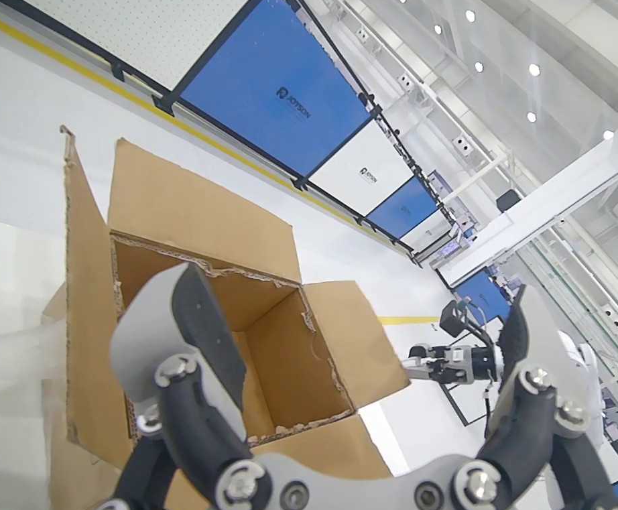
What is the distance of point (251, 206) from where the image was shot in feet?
1.818

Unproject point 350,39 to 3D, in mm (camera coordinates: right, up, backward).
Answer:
(712, 3757, -5607)

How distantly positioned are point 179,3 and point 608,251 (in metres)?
6.835

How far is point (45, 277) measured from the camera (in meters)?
0.443

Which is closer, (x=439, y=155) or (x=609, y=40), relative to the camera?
(x=609, y=40)

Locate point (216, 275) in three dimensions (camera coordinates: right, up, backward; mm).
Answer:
(-126, -29, -461)

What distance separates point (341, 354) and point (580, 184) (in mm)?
5011

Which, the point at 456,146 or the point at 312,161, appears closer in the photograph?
the point at 312,161

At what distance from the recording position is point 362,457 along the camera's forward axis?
400mm

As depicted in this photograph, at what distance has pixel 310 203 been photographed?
3.382m

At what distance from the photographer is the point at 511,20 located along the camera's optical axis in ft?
14.312

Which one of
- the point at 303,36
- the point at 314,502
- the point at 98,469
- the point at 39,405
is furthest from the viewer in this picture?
the point at 303,36

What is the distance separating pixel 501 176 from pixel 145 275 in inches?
256.17

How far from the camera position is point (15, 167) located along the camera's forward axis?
1304 millimetres

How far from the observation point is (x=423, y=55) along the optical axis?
5.778 m

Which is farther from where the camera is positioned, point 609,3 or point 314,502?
point 609,3

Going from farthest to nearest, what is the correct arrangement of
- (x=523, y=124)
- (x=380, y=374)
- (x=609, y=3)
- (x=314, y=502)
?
(x=523, y=124) → (x=609, y=3) → (x=380, y=374) → (x=314, y=502)

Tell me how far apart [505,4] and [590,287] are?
16.242ft

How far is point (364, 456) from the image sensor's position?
0.406 m

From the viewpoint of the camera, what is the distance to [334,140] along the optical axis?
3060 mm

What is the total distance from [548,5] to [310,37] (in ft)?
11.948

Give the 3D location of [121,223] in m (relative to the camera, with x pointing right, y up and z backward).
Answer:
(-0.192, 0.032, -0.358)

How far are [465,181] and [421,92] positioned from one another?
1820 mm
